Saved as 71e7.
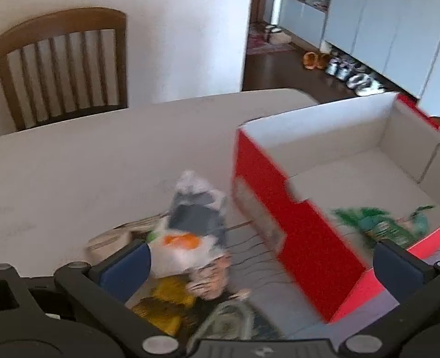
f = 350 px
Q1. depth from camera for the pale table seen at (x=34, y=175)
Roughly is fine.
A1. The pale table seen at (x=34, y=175) lies at roughly 46cm from the camera.

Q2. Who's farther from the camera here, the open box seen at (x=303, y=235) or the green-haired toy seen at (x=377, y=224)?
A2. In terms of distance to the camera, between the open box seen at (x=303, y=235) and the green-haired toy seen at (x=377, y=224) the larger belongs to the green-haired toy.

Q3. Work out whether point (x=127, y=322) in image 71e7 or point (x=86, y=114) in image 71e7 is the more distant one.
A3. In terms of distance to the camera, between point (x=127, y=322) in image 71e7 and point (x=86, y=114) in image 71e7 the larger belongs to point (x=86, y=114) in image 71e7.

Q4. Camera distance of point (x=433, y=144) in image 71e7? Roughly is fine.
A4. Looking through the camera, point (x=433, y=144) in image 71e7 is about 43cm away.

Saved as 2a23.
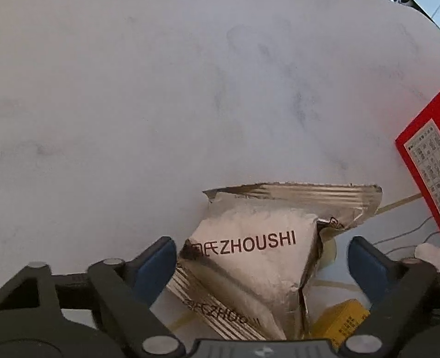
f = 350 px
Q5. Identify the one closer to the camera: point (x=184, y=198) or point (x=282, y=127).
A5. Between point (x=184, y=198) and point (x=282, y=127), the one that comes first in depth is point (x=184, y=198).

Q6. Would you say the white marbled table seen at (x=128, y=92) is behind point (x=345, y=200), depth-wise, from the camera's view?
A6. Yes

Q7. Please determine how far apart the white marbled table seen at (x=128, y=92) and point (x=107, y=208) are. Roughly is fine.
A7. The estimated distance from point (x=107, y=208) to the white marbled table seen at (x=128, y=92) is 9cm.

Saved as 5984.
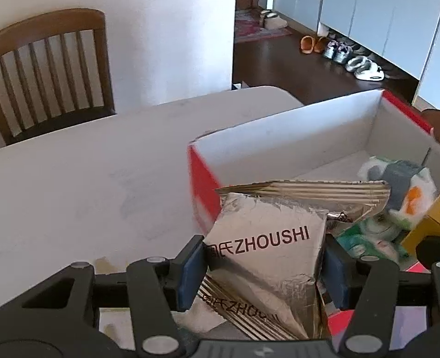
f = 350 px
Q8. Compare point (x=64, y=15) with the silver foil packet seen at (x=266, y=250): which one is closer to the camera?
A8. Looking at point (x=64, y=15) and the silver foil packet seen at (x=266, y=250), the camera sits closer to the silver foil packet seen at (x=266, y=250).

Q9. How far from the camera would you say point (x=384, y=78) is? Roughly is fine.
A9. Measured from the camera, point (x=384, y=78) is 206cm away.

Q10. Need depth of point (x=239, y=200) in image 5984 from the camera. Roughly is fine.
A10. The z-distance from the camera to point (x=239, y=200) in image 5984 is 15cm.

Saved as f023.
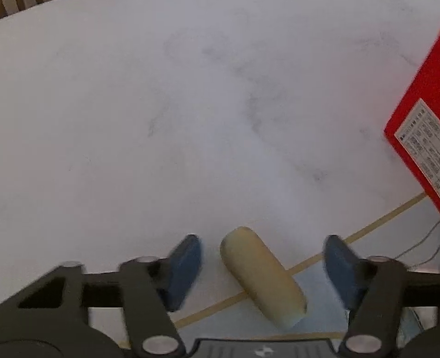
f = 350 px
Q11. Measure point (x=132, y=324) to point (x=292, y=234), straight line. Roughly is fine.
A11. The estimated distance from point (x=292, y=234) to point (x=132, y=324) is 13cm.

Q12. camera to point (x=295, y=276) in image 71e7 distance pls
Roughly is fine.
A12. The depth of point (x=295, y=276) in image 71e7 is 35cm.

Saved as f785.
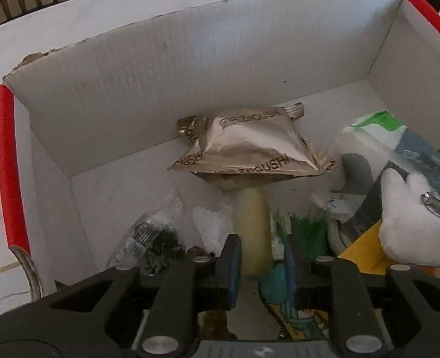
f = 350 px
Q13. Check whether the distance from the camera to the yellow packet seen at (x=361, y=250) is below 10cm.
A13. No

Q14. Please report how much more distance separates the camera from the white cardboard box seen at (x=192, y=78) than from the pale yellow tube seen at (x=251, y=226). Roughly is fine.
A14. Subtracting the depth of the pale yellow tube seen at (x=251, y=226) from that of the white cardboard box seen at (x=192, y=78) gives 3cm.

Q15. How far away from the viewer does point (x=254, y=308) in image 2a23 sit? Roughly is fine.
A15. In camera coordinates, point (x=254, y=308) in image 2a23 has a depth of 13cm.

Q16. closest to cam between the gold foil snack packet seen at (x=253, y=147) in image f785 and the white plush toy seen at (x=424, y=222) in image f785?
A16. Of the gold foil snack packet seen at (x=253, y=147) in image f785 and the white plush toy seen at (x=424, y=222) in image f785, the camera is closer to the white plush toy.

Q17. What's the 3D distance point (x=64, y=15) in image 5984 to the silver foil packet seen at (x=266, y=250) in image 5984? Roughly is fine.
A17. Measured in 3D, the distance from point (x=64, y=15) in image 5984 to the silver foil packet seen at (x=266, y=250) in image 5984 is 105cm.

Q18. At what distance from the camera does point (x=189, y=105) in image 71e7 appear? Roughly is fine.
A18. Measured from the camera, point (x=189, y=105) in image 71e7 is 60cm away.

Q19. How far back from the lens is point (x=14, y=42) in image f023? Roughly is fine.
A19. From the lens, point (x=14, y=42) in image f023 is about 26cm away.

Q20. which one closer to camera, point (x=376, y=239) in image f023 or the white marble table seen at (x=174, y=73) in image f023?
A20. Looking at point (x=376, y=239) in image f023 and the white marble table seen at (x=174, y=73) in image f023, the camera sits closer to point (x=376, y=239) in image f023.

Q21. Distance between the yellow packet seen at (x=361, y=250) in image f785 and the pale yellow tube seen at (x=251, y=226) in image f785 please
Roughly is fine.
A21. The real-world distance between the yellow packet seen at (x=361, y=250) in image f785 and the pale yellow tube seen at (x=251, y=226) in image f785 is approximately 6cm.

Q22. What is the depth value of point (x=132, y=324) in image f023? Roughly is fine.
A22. The camera sees point (x=132, y=324) in image f023 at a depth of 7cm.

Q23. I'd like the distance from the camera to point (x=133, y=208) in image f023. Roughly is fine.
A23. As far as I can tell, point (x=133, y=208) in image f023 is 19cm from the camera.

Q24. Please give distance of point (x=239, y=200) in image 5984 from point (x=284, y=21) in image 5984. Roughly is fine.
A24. Taking depth into account, point (x=239, y=200) in image 5984 and point (x=284, y=21) in image 5984 are 288cm apart.

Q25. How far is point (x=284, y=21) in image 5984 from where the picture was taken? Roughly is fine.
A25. Seen from the camera, point (x=284, y=21) in image 5984 lies at a depth of 266cm.

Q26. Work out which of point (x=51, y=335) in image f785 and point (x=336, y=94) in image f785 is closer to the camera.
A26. Between point (x=336, y=94) in image f785 and point (x=51, y=335) in image f785, the nearer to the camera turns out to be point (x=51, y=335) in image f785.

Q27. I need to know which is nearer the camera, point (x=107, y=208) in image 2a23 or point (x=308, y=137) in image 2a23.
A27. Looking at point (x=107, y=208) in image 2a23 and point (x=308, y=137) in image 2a23, the camera sits closer to point (x=107, y=208) in image 2a23.

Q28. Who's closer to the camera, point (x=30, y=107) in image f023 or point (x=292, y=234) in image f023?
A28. Between point (x=30, y=107) in image f023 and point (x=292, y=234) in image f023, the one that comes first in depth is point (x=292, y=234) in image f023.

